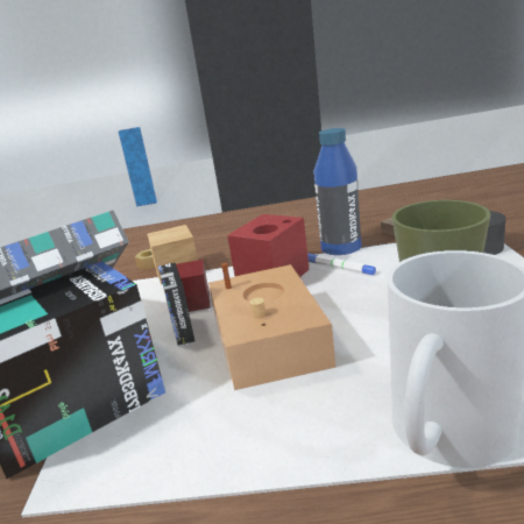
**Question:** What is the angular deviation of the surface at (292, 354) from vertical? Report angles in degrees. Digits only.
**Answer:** 0

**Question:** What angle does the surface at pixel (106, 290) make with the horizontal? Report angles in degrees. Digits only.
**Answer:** 2

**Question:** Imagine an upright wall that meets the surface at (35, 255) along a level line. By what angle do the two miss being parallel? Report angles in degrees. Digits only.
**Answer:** 34

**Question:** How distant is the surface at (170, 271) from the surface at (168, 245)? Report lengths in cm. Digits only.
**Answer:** 12.7

